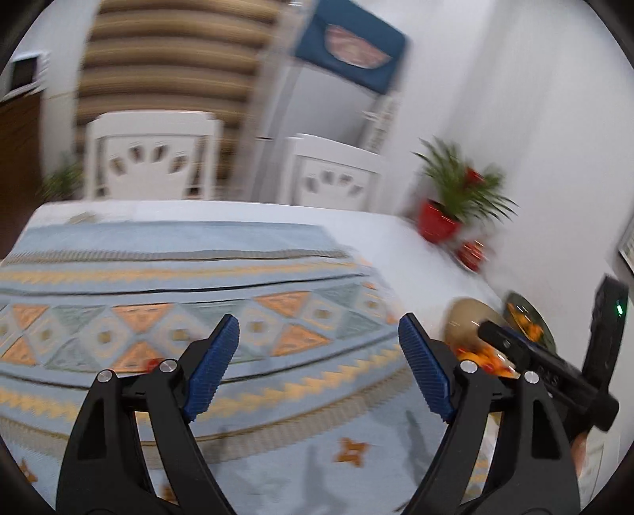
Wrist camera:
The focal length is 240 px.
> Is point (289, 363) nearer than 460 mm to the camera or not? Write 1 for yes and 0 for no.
1
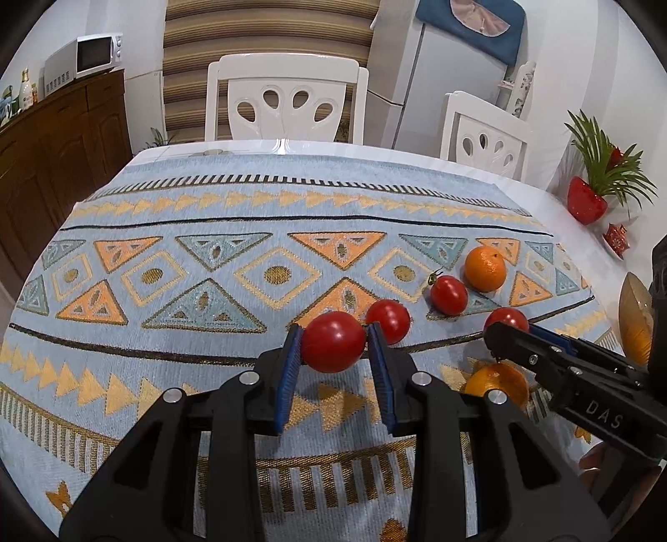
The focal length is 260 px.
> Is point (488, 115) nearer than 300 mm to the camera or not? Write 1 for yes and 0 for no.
0
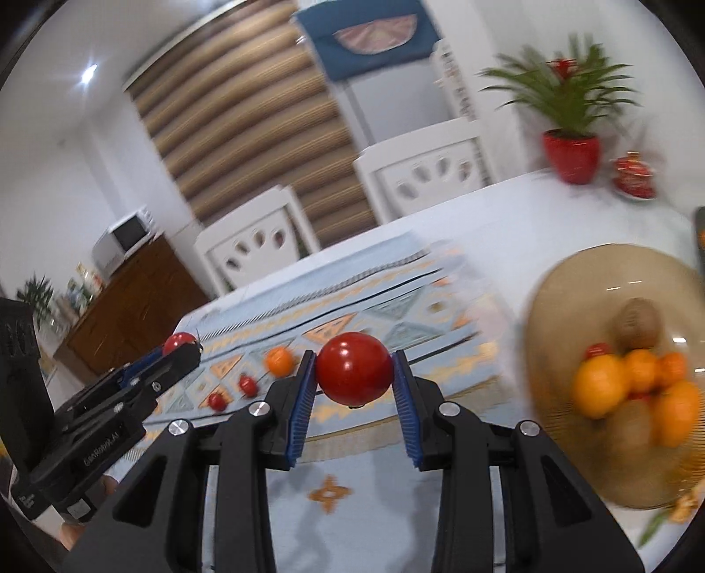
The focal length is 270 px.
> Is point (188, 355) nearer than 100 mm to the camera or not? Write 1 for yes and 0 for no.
0
